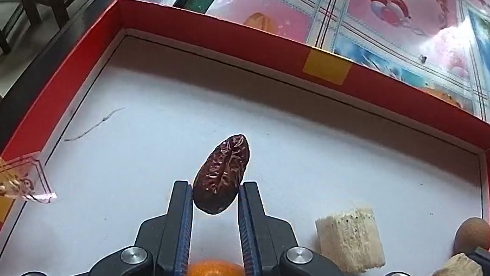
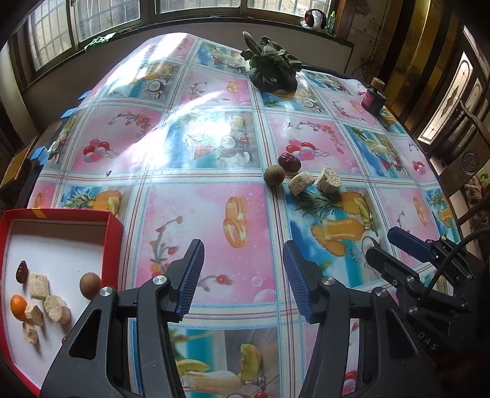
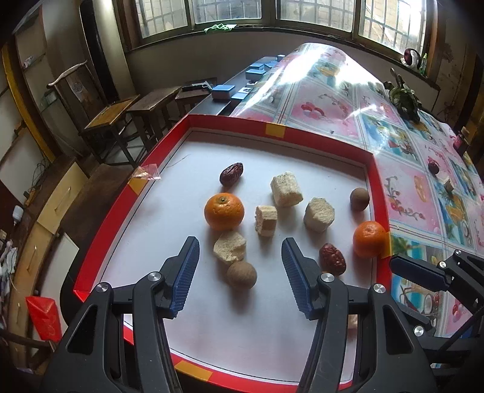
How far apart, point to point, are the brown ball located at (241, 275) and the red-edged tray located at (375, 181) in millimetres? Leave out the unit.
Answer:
186
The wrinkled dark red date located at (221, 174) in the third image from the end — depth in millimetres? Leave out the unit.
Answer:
119
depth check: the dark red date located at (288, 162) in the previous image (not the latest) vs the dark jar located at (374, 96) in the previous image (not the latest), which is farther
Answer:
dark jar
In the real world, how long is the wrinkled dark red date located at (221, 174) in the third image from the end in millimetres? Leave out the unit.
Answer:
32
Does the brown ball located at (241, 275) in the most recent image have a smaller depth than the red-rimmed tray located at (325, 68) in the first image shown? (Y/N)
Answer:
Y
